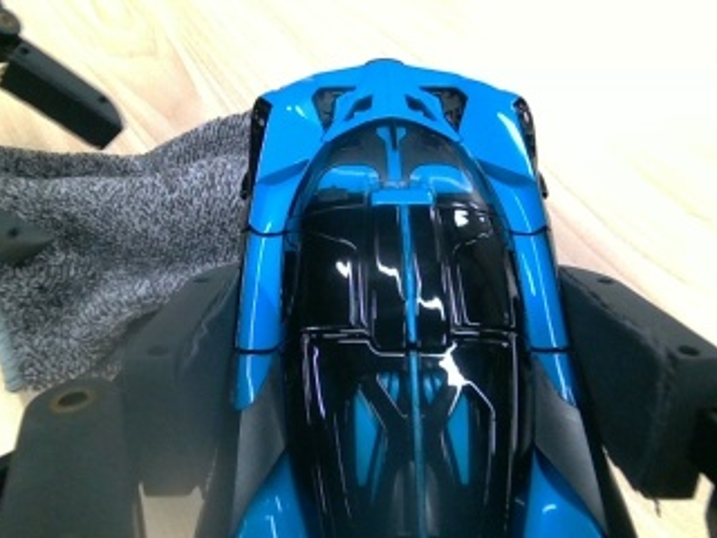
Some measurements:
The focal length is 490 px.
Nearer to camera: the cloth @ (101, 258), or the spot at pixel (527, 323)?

the spot at pixel (527, 323)

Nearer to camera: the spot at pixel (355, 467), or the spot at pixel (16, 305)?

the spot at pixel (355, 467)

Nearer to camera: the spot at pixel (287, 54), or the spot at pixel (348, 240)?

the spot at pixel (348, 240)

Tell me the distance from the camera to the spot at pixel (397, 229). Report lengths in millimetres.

77 mm

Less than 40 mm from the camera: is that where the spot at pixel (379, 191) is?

no

